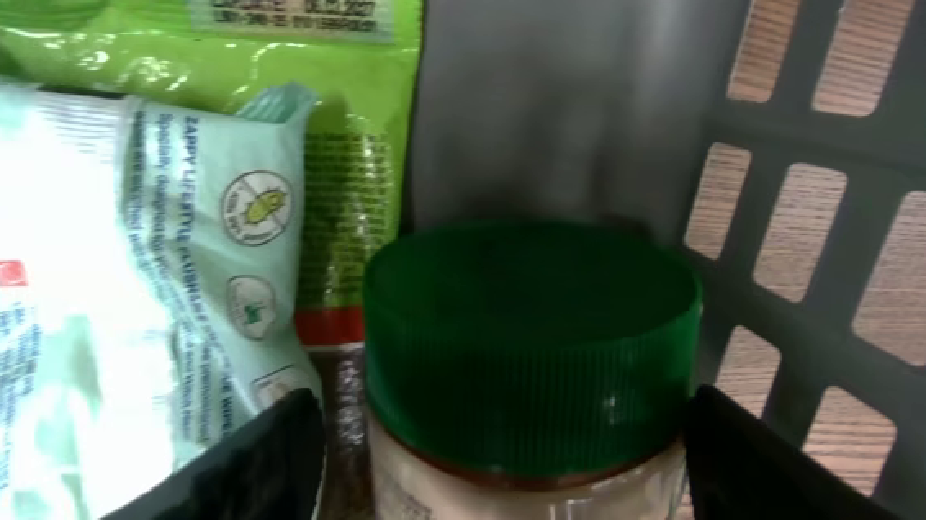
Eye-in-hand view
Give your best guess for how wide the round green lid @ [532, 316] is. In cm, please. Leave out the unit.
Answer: 5.3
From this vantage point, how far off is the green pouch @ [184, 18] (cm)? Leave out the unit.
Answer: 10.4
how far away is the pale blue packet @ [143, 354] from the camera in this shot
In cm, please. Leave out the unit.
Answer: 8.8
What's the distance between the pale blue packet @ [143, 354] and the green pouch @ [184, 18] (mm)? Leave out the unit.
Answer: 65
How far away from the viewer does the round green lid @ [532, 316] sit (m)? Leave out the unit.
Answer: 0.081
